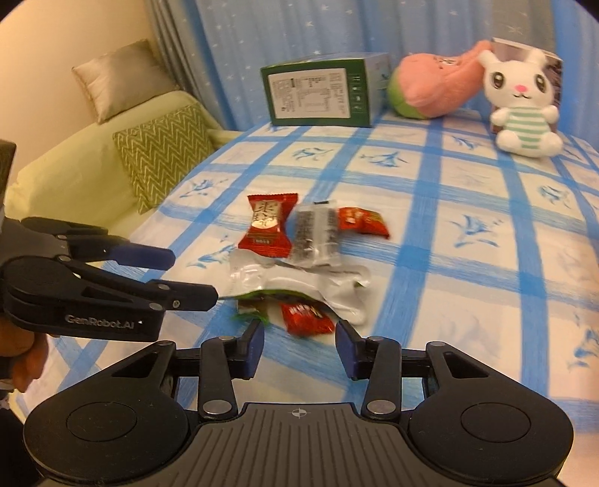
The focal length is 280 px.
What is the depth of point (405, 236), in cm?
24.8
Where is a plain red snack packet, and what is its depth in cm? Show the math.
Pixel: (354, 218)
Endpoints: (338, 217), (385, 225)
Size in the image = √((385 − 338)² + (225 − 217)²) = 48 px
Physical size ≈ 4.4 cm
Depth = focal length × physical size ÷ size in the image = 280 × 4.4 ÷ 48 = 25.7 cm
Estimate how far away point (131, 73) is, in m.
0.933
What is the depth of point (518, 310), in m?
0.169
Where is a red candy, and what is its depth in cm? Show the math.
Pixel: (304, 320)
Endpoints: (283, 319), (331, 319)
Size in the image = 331 − 283 = 48 px
Physical size ≈ 3.3 cm
Depth = focal length × physical size ÷ size in the image = 280 × 3.3 ÷ 48 = 19.2 cm
